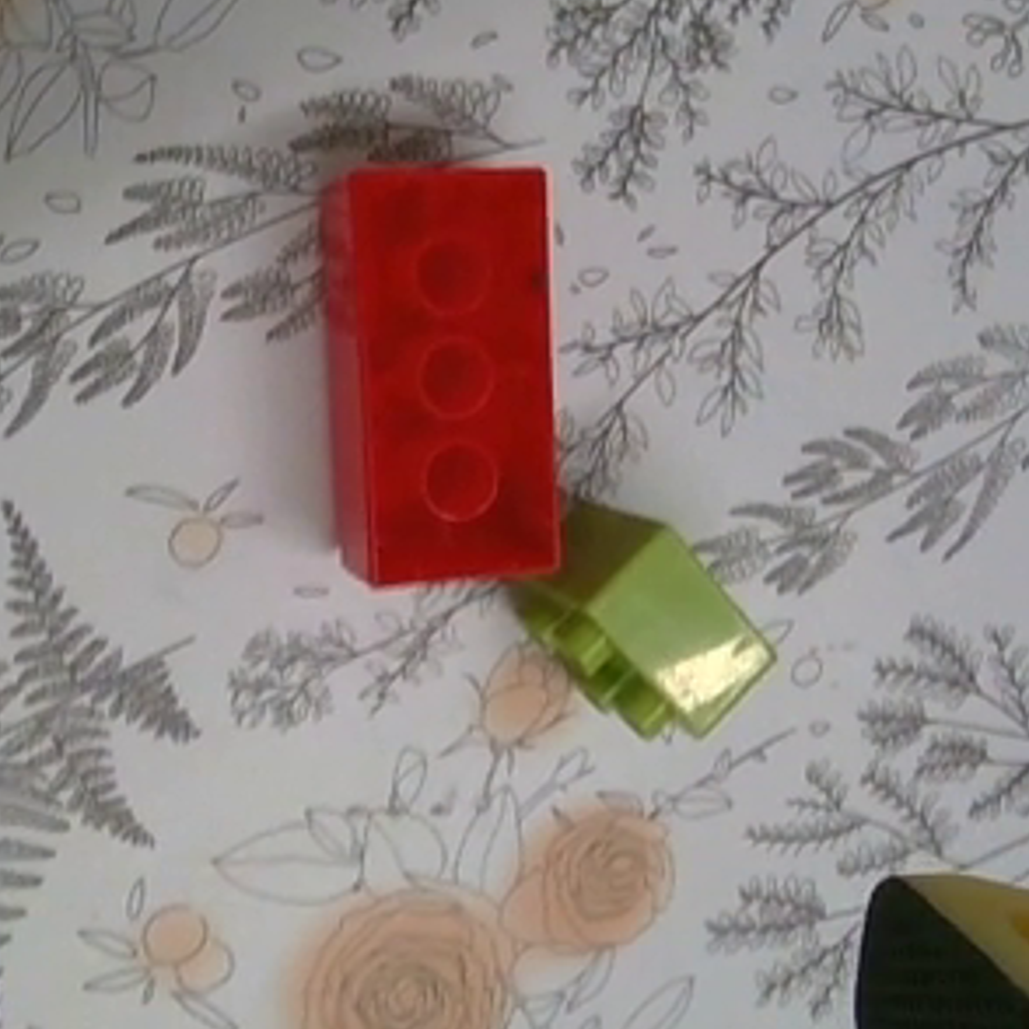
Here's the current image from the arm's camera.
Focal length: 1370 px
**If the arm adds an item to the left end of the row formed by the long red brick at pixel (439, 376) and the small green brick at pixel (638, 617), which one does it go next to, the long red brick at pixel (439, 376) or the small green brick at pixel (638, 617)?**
the long red brick

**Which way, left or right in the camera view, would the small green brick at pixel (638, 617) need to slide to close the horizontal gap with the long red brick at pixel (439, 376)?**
left

